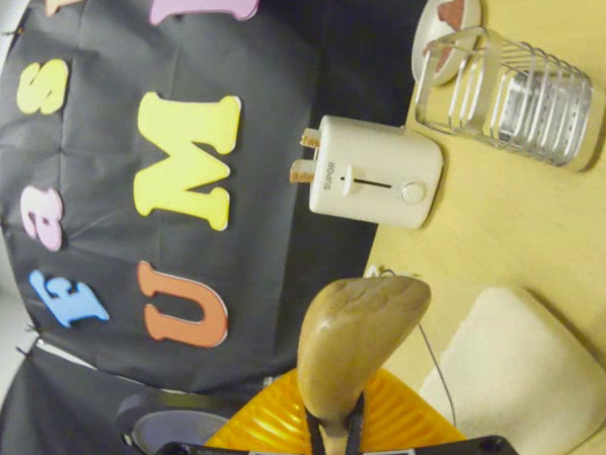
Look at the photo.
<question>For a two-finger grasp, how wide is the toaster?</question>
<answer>Best guess: 16.2 cm.</answer>
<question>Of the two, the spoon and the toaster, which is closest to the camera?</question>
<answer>The spoon is in front.</answer>
